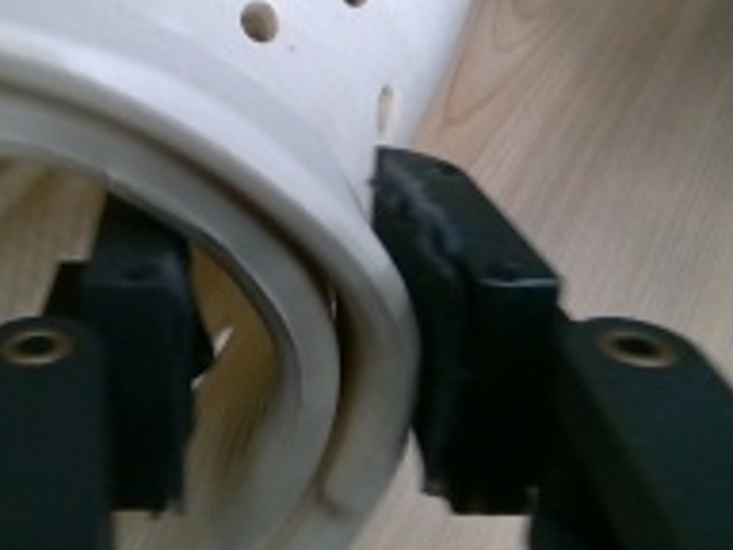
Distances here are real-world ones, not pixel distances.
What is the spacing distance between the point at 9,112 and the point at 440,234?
0.148ft

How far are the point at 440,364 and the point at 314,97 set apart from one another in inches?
1.46

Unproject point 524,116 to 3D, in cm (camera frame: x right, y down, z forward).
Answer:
(4.2, -4.4, 24.0)

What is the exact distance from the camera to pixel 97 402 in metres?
0.063

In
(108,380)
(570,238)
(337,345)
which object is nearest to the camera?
(108,380)

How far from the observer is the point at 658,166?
0.871 ft

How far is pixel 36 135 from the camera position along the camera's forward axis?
7.0 centimetres

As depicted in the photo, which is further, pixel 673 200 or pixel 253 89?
pixel 673 200

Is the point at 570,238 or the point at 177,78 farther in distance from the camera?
the point at 570,238

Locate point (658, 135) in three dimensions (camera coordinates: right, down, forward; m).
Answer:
(0.085, -0.043, 0.268)

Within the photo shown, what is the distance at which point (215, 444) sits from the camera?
0.098 metres

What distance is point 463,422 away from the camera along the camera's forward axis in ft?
0.280

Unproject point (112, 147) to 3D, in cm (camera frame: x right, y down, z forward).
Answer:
(-2.3, -1.2, 7.3)

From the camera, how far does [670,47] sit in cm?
28.0

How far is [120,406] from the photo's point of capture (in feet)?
0.240

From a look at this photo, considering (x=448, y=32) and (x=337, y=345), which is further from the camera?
(x=448, y=32)

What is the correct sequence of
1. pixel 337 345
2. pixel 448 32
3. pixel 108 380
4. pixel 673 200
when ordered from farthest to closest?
pixel 673 200 > pixel 448 32 > pixel 337 345 > pixel 108 380

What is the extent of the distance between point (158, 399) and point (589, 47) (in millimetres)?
218

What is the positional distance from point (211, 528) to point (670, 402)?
0.173 feet

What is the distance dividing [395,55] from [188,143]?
0.060 m

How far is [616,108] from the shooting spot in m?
0.260

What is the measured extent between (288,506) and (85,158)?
4.7 centimetres

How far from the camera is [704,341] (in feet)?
0.860
